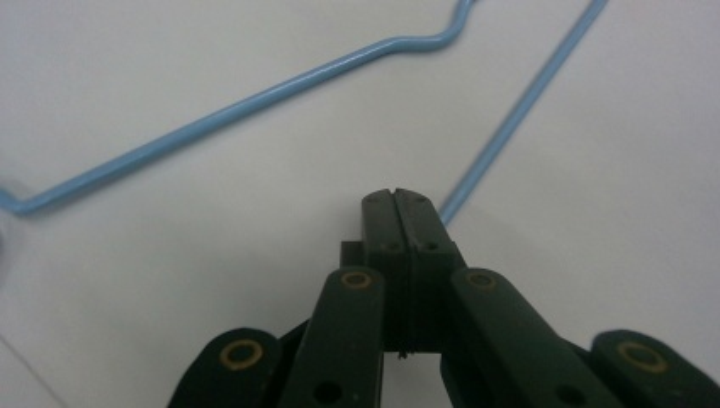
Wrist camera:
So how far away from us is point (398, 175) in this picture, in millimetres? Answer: 119 mm
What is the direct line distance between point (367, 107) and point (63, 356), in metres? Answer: 0.117 m
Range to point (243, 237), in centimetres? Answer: 11.3 cm
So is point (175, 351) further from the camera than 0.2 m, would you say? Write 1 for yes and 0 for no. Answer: 0
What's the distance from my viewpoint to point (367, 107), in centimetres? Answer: 12.5 cm
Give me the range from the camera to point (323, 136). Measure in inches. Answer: 4.8 in
